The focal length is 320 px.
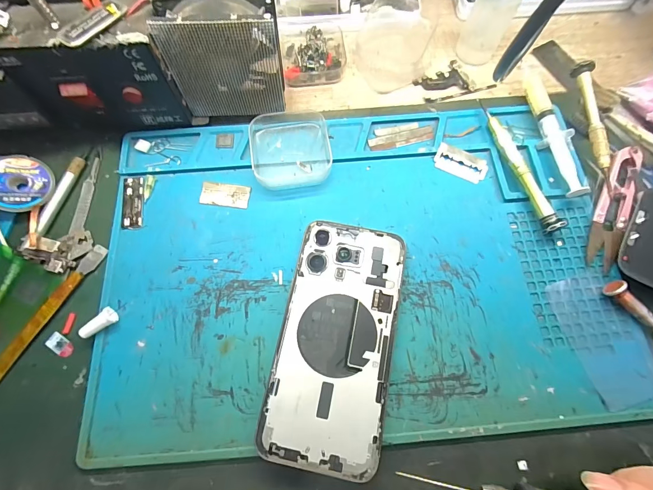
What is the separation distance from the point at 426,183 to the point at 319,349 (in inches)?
6.14

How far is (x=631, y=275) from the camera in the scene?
22.3cm

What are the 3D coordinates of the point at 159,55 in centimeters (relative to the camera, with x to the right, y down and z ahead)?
(-11.3, -12.8, 21.6)

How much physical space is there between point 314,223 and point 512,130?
191 mm

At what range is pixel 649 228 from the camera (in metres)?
0.228

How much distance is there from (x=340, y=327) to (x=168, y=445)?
131 mm

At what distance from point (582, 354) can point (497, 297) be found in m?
0.063

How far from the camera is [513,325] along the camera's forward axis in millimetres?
225

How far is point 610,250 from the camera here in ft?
0.772

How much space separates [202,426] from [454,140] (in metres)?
0.286

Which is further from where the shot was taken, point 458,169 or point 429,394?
point 458,169

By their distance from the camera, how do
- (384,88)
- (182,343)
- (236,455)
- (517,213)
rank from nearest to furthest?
(236,455), (182,343), (517,213), (384,88)

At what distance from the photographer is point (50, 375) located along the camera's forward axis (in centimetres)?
21.8

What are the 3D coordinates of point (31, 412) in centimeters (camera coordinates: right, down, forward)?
(-19.6, 11.1, 21.3)

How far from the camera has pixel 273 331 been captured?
22.5 centimetres

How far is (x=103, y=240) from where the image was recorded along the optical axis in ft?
0.815

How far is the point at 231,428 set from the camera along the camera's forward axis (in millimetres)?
205

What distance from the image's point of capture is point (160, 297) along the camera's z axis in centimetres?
23.2

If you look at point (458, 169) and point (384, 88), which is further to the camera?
point (384, 88)

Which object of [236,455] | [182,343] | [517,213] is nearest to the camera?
[236,455]

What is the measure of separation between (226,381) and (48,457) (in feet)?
0.389

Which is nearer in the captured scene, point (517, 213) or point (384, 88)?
point (517, 213)

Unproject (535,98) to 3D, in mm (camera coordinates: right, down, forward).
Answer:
(177, -124, 270)
